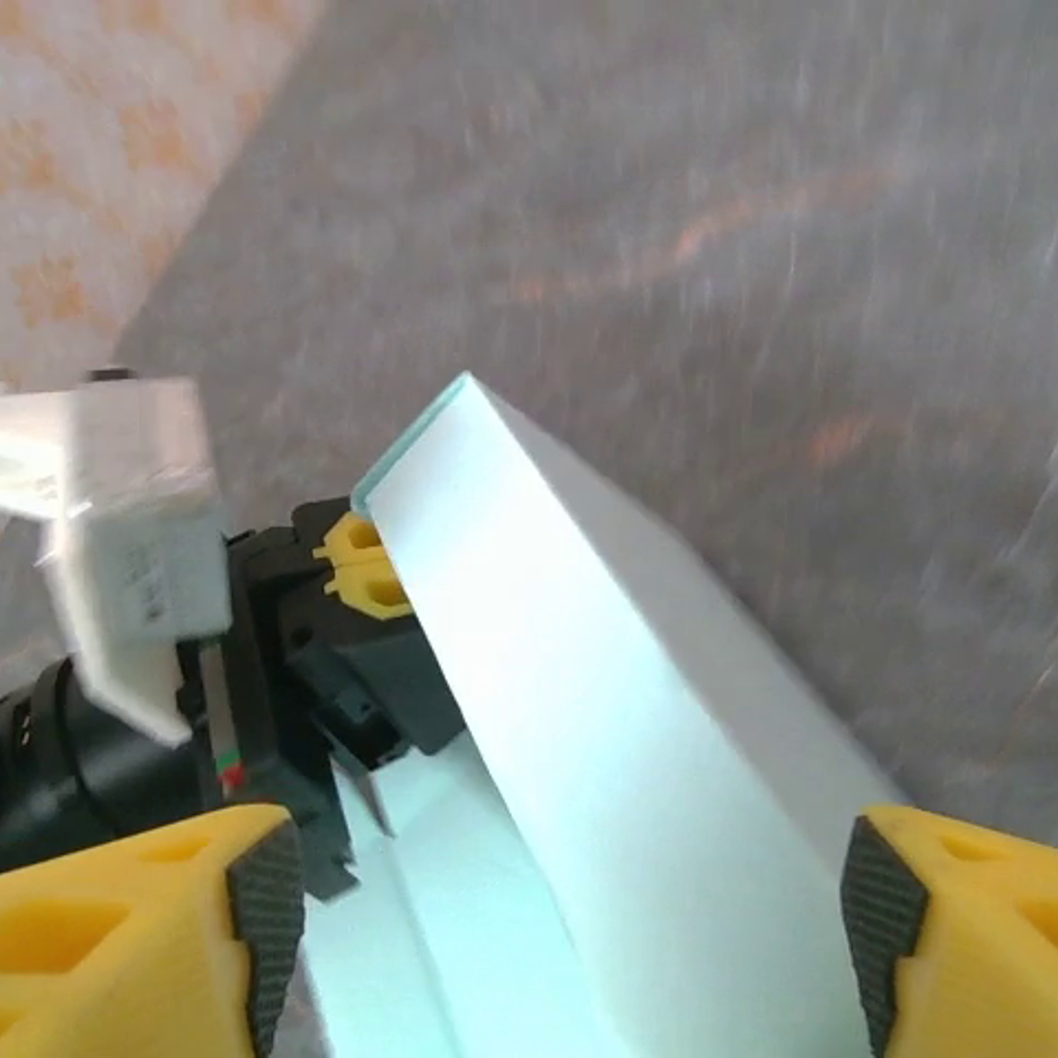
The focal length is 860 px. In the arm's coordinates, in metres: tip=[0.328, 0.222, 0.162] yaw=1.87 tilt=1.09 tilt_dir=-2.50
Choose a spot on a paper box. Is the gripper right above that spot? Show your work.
Paper box: pixel (605, 730)
Going straight down, the gripper lands at: (710, 884)
Gap right in the picture ≈ -0.016 m
Gap up in the picture ≈ 0.024 m
Picture right, in the arm's axes = (cos(yaw), sin(yaw)) = (cos(1.87), sin(1.87)) = (-0.295, 0.956)
Picture up, in the arm's axes = (-sin(yaw), cos(yaw)) = (-0.956, -0.295)
Move = gap right * picture right + gap up * picture up = -0.016 * (-0.295, 0.956) + 0.024 * (-0.956, -0.295) = (-0.018, -0.022) m
Target = tip + move = (0.328, 0.222) + (-0.018, -0.022) = (0.310, 0.200) m
Distance to move = sqrt((-0.018)^2 + (-0.022)^2) = 0.028 m
Lined up (within 0.02 m)? 0.028 >= 0.02, so no
